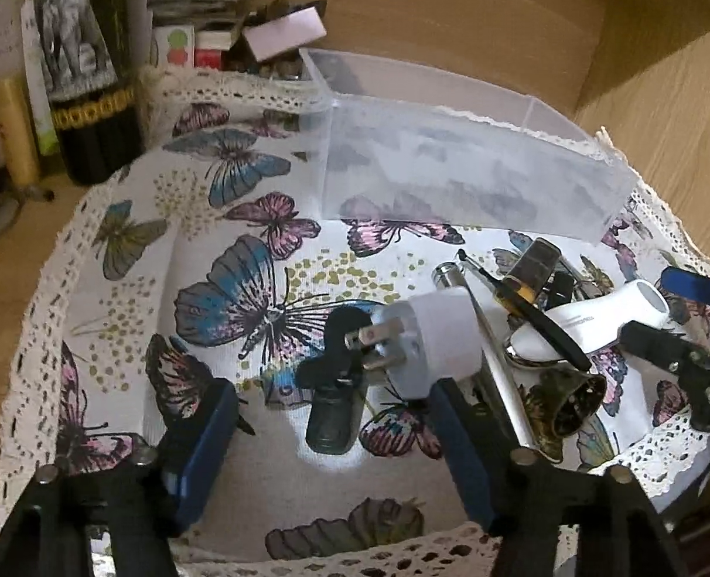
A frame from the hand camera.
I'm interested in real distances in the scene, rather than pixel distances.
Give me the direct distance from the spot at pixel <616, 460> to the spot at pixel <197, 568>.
18.5 centimetres
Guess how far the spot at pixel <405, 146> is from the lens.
17.7 centimetres
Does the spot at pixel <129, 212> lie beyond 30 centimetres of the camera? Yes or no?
no
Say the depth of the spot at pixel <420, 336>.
12.0 centimetres
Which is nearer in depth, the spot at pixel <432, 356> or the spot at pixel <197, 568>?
the spot at pixel <197, 568>
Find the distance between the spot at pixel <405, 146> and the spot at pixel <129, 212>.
16.4 centimetres
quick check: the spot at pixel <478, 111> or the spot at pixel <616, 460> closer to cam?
the spot at pixel <616, 460>
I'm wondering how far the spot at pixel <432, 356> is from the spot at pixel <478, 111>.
33.4 centimetres
